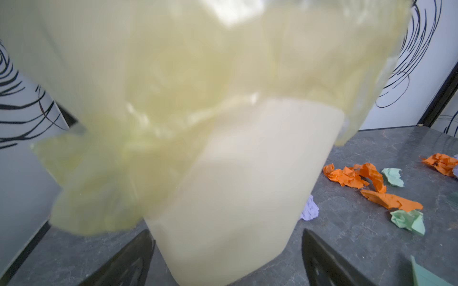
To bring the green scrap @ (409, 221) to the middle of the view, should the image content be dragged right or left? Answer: left
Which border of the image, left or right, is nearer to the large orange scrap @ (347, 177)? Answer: right
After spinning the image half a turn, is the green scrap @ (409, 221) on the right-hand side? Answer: no
